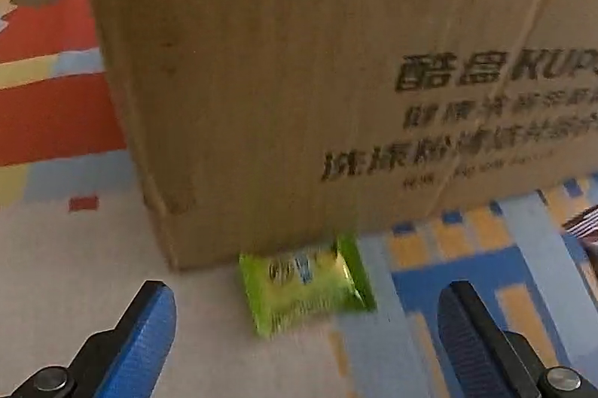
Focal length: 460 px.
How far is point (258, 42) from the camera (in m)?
0.091
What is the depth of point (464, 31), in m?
0.103
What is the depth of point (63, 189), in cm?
18.5
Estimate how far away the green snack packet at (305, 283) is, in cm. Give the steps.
Physical size ≈ 4.4 cm
Edge pixels: (246, 298), (365, 268)
Size in the image = √((365 − 246)² + (298 − 268)²) = 123 px
Depth = focal length × physical size ÷ size in the image = 460 × 4.4 ÷ 123 = 16.5 cm
